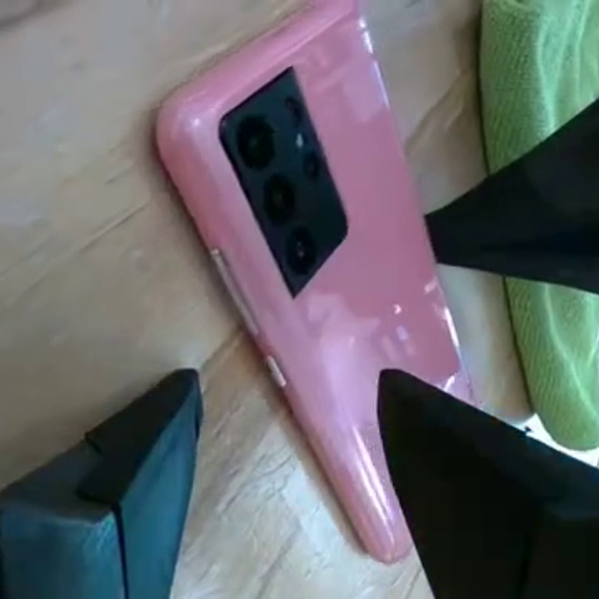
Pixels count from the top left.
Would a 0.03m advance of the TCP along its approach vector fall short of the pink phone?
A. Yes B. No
B. No

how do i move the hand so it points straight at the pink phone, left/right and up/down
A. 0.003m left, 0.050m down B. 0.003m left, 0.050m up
B. 0.003m left, 0.050m up

